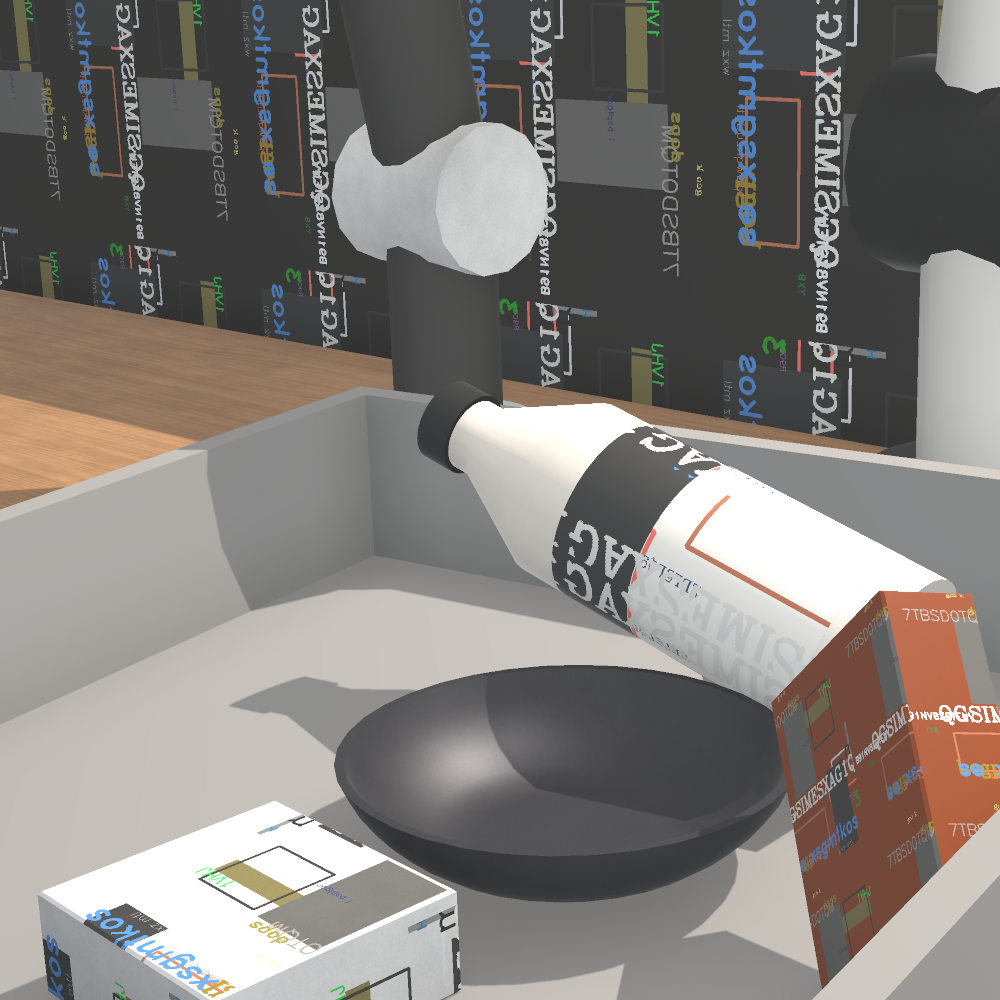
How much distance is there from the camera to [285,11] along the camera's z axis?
1.255 m

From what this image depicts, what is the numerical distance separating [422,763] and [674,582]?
0.317ft

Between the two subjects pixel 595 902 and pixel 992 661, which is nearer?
pixel 595 902

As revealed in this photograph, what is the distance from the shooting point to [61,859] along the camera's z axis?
1.983 ft

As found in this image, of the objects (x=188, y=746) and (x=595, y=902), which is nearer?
(x=595, y=902)

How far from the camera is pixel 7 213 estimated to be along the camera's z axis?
151.8 cm

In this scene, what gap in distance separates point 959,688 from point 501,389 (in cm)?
51.1

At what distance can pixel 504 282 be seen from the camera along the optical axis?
118.1 centimetres

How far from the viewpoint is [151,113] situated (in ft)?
4.498

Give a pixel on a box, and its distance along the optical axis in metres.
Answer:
(252, 920), 0.502 metres

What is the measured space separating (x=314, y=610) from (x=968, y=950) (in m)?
0.436

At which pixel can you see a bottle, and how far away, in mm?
[665, 536], 628 mm

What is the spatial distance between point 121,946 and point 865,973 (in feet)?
0.643

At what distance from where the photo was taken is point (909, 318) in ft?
3.272

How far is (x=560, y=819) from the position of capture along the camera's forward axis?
2.000ft

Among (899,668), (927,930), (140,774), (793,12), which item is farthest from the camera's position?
(793,12)

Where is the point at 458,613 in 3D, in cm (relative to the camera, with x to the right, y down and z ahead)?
(-1.7, 4.5, 80.0)

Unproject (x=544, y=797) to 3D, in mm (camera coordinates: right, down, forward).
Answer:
(14, 93, 625)

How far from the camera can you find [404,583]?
83.8cm
